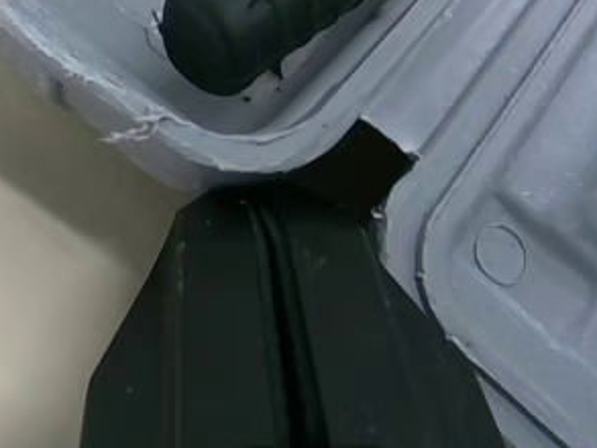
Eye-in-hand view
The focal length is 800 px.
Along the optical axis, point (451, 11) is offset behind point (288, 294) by 2.7 cm.
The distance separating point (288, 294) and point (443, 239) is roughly 2.4 cm.
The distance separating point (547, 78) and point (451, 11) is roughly 1.5 cm.
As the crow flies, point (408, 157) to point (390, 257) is 1.1 cm.
